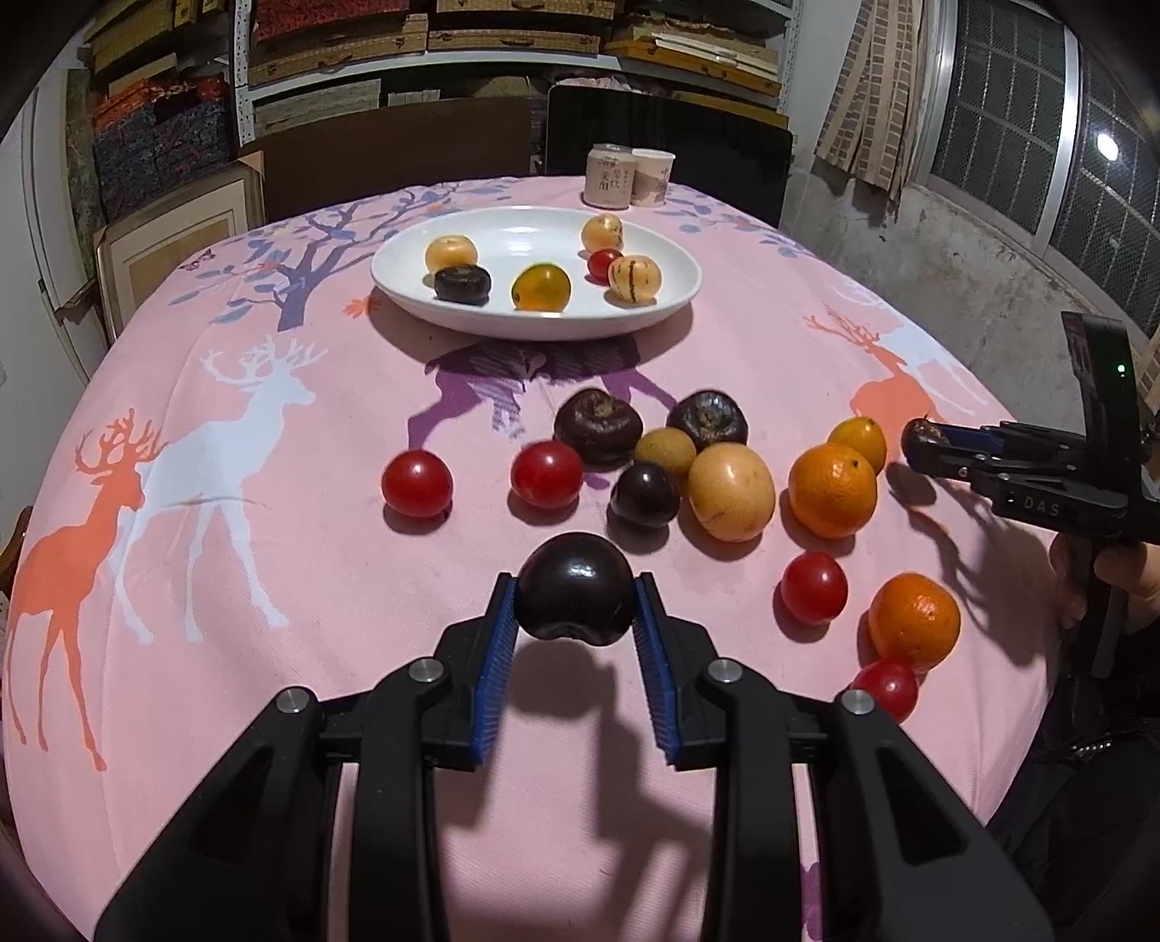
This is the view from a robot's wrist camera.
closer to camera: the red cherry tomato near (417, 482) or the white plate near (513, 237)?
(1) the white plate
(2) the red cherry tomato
2
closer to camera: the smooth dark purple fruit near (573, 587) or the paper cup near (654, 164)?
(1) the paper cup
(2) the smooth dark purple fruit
2
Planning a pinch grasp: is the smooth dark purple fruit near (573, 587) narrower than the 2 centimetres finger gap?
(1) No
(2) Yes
1
